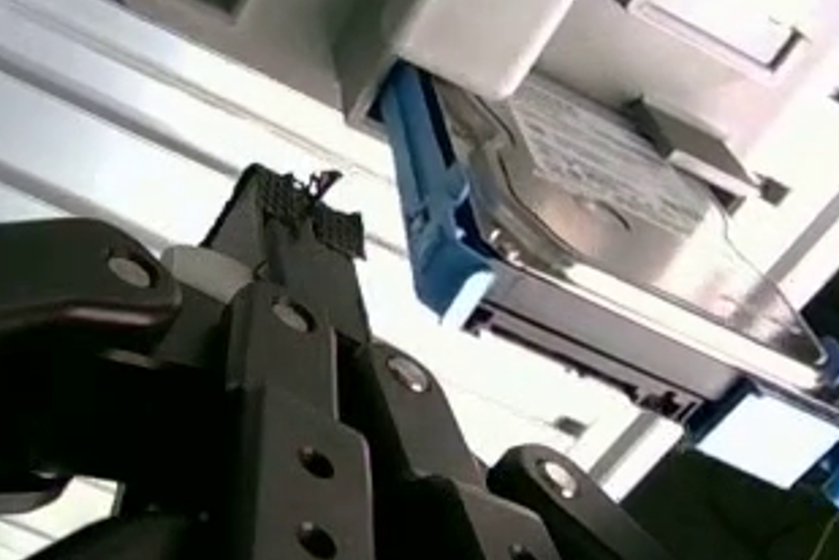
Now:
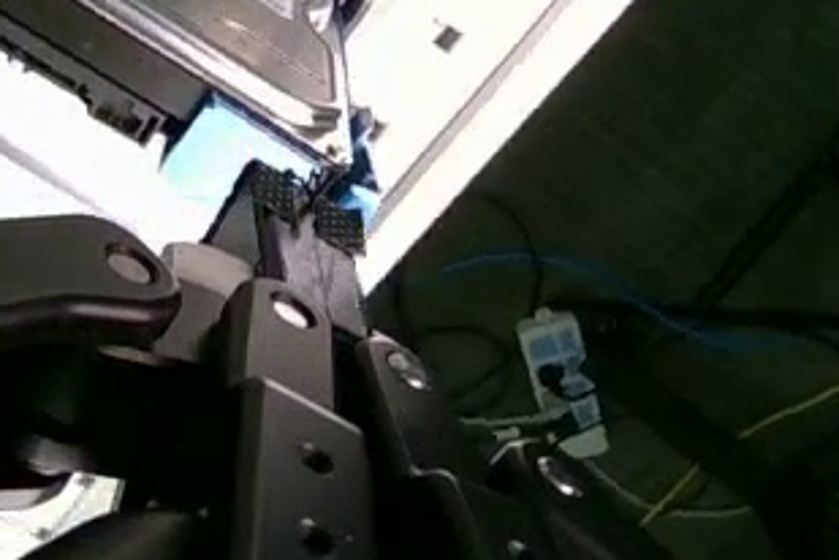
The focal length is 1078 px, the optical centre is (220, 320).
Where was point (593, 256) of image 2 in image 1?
hidden
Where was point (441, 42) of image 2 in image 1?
[767, 195]
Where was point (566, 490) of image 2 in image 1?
on the gripper
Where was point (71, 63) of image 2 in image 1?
[620, 369]
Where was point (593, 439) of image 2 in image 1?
hidden
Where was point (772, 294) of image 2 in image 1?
out of view
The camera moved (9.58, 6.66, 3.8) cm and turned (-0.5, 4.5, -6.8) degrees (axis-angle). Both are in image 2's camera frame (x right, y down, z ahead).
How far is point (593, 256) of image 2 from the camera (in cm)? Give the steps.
Match in image 1: hidden, so can't triangulate
Depth by eye ≈ 131.0 cm
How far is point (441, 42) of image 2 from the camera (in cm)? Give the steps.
Match in image 1: (767, 195)
Lens distortion: small
Without the rotation = (767, 195) rotated by (0.5, -4.5, 6.8) degrees = (676, 249)
Disparity in x = 676 - 441 = 235 px
Pixels from centre = 676 - 220 = 456 px
Depth = (focal length × move right - pixels from centre × move ahead) / disparity = (1078 × 9.58 - 456 × 3.8) / 235 = (10327.24 - 1732.8) / 235 = 8594.44 / 235 = 36.6 cm
